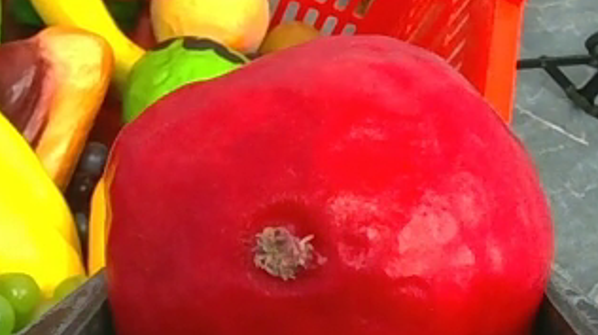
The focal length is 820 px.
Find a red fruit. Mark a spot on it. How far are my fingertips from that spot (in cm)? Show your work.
Where the fingertips would meet: at (329, 288), depth ≈ 14.9 cm
Red fruit: at (330, 250), depth ≈ 10.2 cm
Forward = object depth - fingertip depth = 10.2 - 14.9 = -4.7 cm
Right of the fingertips ≈ 0.1 cm
Down from the fingertips ≈ -1.1 cm
Distance = sqrt(forward^2 + right^2 + down^2) = sqrt((-4.7)^2 + 0.1^2 + (-1.1)^2) = 4.8 cm
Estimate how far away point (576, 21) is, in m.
0.766
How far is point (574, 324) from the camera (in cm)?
11.3
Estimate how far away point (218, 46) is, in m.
0.434
